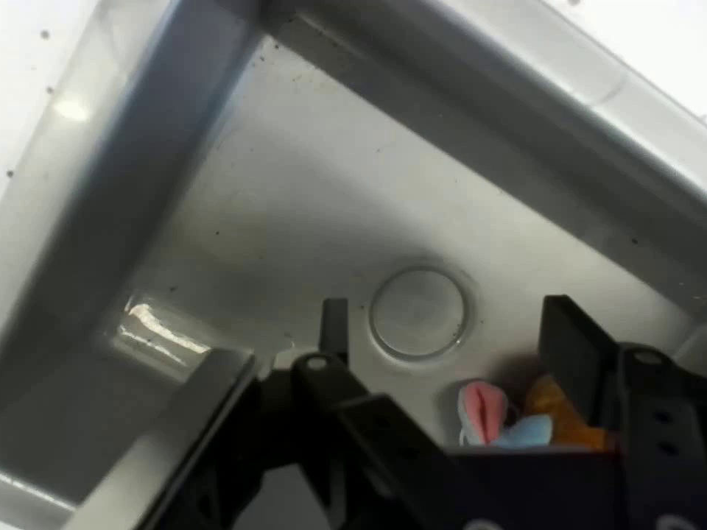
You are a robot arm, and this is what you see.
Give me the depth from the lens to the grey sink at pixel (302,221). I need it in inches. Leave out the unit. 8.2
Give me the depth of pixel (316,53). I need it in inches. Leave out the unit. 7.5
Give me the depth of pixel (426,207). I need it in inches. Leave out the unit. 8.2
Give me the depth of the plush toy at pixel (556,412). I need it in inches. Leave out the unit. 8.0
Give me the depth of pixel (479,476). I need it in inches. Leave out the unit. 3.3
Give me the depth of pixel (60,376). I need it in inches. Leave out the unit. 7.5
